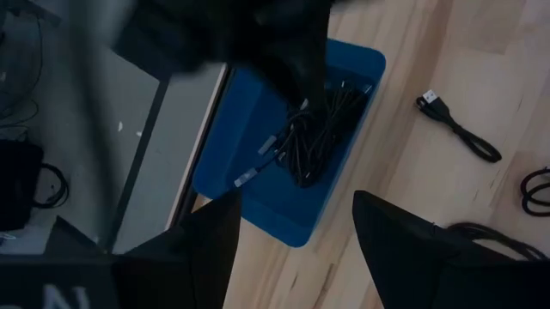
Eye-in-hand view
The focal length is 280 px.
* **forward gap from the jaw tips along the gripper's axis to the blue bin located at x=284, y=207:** 0.267 m
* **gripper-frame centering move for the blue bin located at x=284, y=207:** left: 0.001 m; down: 0.156 m
